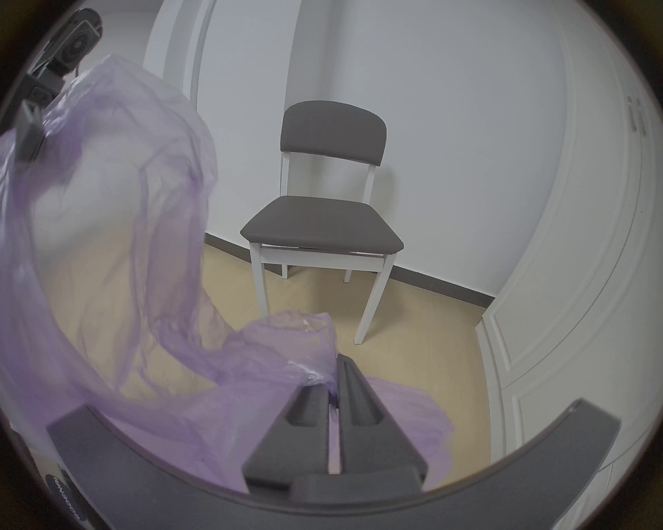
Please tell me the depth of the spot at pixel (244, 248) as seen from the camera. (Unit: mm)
950 millimetres.
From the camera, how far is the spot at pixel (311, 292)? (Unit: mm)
867 millimetres.
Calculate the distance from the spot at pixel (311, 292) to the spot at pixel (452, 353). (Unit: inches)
27.7 inches.
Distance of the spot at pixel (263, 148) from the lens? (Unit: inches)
24.9 inches.
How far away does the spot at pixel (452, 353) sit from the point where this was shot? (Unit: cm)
63.2 centimetres.
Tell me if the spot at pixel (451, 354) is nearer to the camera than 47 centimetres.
No.
